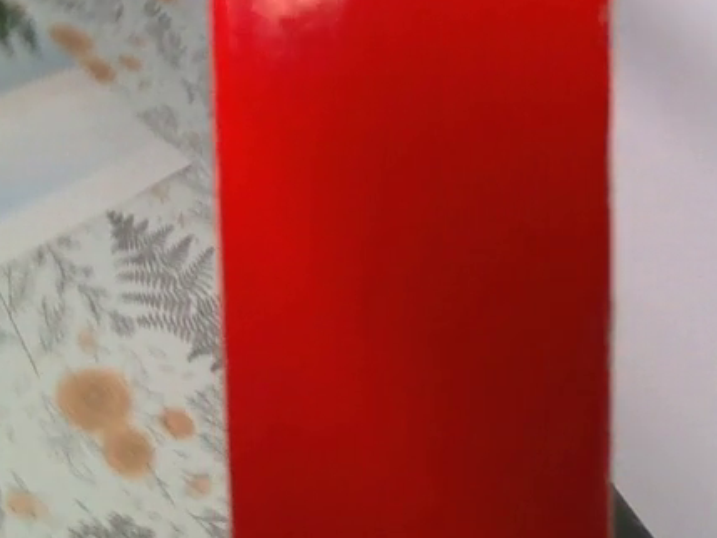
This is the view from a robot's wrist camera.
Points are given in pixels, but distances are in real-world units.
Point 107,383 and point 64,510 sit about 3.5 inches from each other.
Point 574,132 sits 2.0 inches from the camera.
In camera coordinates, point 107,383 has a depth of 19.3 inches.
From the viewpoint of this photo, point 580,45 is 2.0 inches away.
In camera coordinates, point 27,435 has a depth of 17.6 inches.
In camera coordinates, point 20,111 has a depth of 23.3 inches.
The actual distance between point 574,132 and point 659,164 is close to 17.0 inches.
The distance from the camera to point 659,164 comes out to 17.4 inches.
